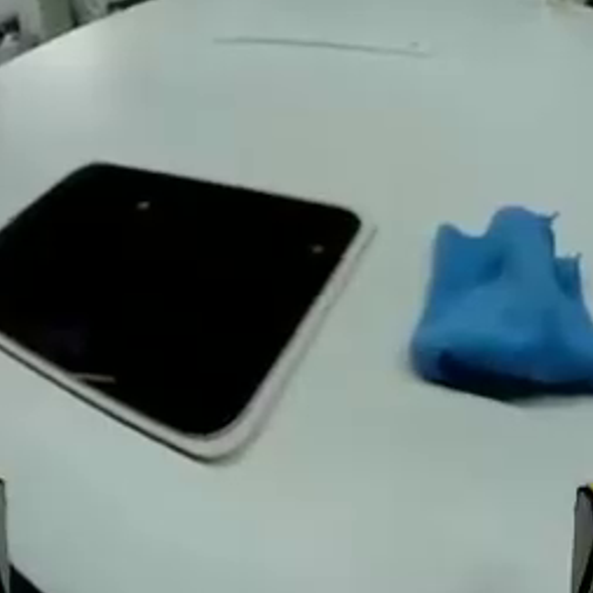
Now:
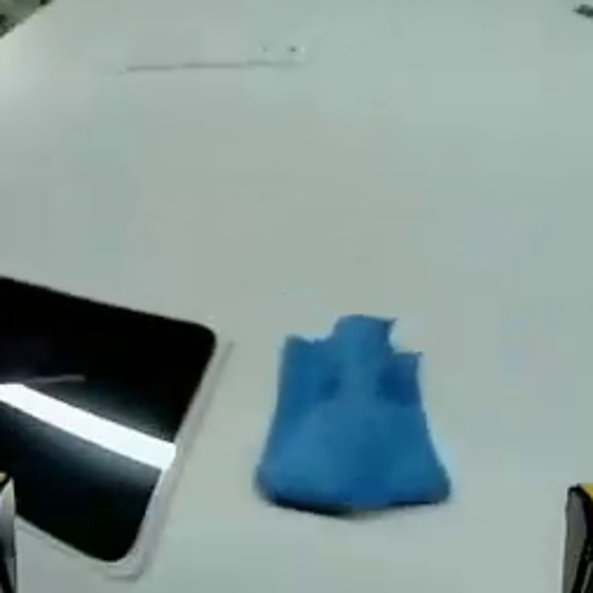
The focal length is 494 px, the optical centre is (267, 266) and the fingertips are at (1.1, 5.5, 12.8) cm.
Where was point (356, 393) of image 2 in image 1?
[528, 269]
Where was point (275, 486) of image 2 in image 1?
[439, 347]
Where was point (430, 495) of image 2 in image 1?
out of view
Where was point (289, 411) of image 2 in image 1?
[447, 286]
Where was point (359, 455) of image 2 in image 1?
[540, 321]
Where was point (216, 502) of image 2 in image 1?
[352, 376]
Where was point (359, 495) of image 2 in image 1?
[541, 362]
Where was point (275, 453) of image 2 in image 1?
[435, 319]
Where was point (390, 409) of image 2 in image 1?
[559, 294]
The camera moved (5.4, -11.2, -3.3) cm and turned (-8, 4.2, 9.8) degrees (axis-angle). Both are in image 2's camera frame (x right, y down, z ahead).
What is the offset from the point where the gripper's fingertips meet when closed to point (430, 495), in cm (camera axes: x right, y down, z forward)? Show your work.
Match in image 1: out of view, so can't triangulate
Estimated depth: about 21.3 cm
Right of the camera: about 7.9 cm
Down from the camera: about 11.2 cm
Offset = (right, down, depth) - fingertips = (7.9, 11.2, 21.3) - (1.1, 5.5, 12.8) = (6.8, 5.7, 8.5) cm
Would the fingertips close on that exact spot? no
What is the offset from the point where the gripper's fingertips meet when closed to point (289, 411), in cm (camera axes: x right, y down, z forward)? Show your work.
Match in image 1: (447, 286)
Lens distortion: small
With the camera's turn undone = (447, 286) rotated by (8, -4.2, -9.8) degrees = (403, 190)
Shift in y = 190 - 411 = -221 px
Pixels from centre = 190 - 266 = -76 px
Depth = (focal length * move down - pixels from centre * move ahead) / shift = (494 * (-11.2) - (-76) * (-3.3)) / (-221) = (-5532.8 - 250.8) / (-221) = -5783.6 / (-221) = 26.2 cm
Right of the camera: about 1.2 cm
Down from the camera: about 8.0 cm
Offset = (right, down, depth) - fingertips = (1.2, 8.0, 26.2) - (1.1, 5.5, 12.8) = (0.1, 2.5, 13.4) cm
Would the fingertips close on that exact spot? no
